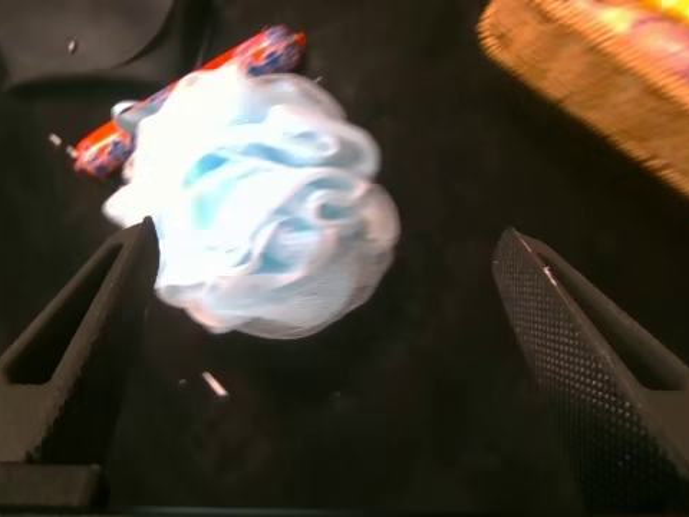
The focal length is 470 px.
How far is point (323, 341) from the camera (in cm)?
29.2
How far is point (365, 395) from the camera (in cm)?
28.3
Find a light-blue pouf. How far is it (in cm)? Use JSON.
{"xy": [264, 201], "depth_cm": 19.8}
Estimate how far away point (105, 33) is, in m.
0.31
